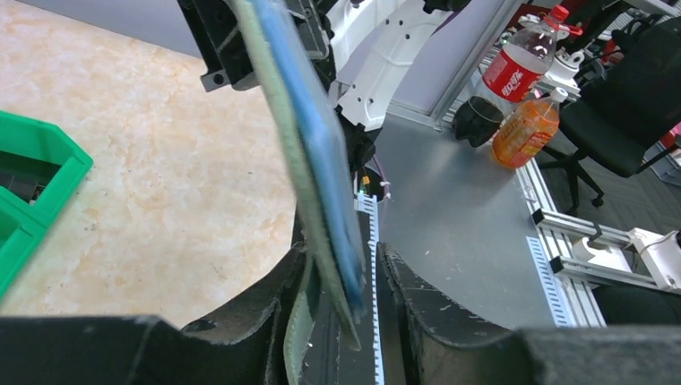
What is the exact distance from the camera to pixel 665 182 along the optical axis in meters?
3.441

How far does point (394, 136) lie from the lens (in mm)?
870

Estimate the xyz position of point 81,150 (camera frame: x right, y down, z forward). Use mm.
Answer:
(-349, -56, 519)

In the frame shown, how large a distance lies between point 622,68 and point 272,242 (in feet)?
9.314

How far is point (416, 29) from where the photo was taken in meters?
0.502

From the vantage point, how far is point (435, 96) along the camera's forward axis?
0.937 meters

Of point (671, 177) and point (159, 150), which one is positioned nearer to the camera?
point (159, 150)

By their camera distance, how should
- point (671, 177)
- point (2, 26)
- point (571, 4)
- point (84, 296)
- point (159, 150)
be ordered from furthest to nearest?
point (671, 177) > point (571, 4) > point (2, 26) > point (159, 150) > point (84, 296)

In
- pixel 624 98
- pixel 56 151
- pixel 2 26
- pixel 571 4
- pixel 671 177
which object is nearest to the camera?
pixel 56 151

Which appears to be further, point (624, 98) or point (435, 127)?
point (624, 98)

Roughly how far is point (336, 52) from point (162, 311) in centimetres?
36.6

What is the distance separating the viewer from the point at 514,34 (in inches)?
31.71

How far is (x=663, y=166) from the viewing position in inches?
136.64

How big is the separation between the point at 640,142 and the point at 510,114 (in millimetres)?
2129

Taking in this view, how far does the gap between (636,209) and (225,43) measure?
3.528 m

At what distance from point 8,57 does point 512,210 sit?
98.3cm

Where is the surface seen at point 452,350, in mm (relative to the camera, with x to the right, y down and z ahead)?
(12, 18, 42)

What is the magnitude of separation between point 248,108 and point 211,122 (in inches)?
3.44

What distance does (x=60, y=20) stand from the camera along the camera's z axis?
74.1 centimetres

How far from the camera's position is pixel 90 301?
0.450 metres

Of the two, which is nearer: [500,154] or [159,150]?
[159,150]

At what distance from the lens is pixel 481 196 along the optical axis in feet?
2.756

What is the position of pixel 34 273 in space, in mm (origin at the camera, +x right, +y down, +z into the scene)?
(-359, 95, 448)
